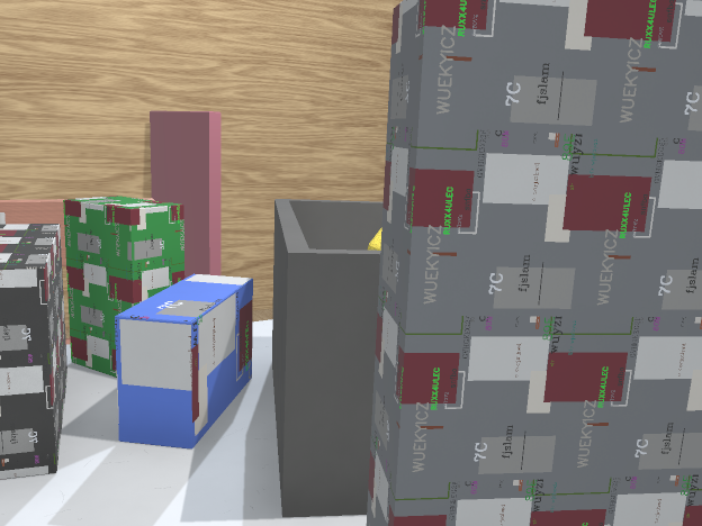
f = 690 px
**What's the depth of the box near x=116, y=266 in this frame?**
25.0 inches

**What's the depth of point x=597, y=483 in this frame?**
10.1 inches

**What's the depth of point x=332, y=446 in this frame?**
16.9 inches

**What's the depth of point x=631, y=78 in this frame?**
9.0 inches

**What's the depth of point x=212, y=191 in this frame?**
114.8 inches

**What's the depth of point x=115, y=261 in this frame?**
25.0 inches

**How far from the camera would you say point x=261, y=368 is?**
27.7 inches

**please estimate depth for point x=474, y=410**
9.6 inches

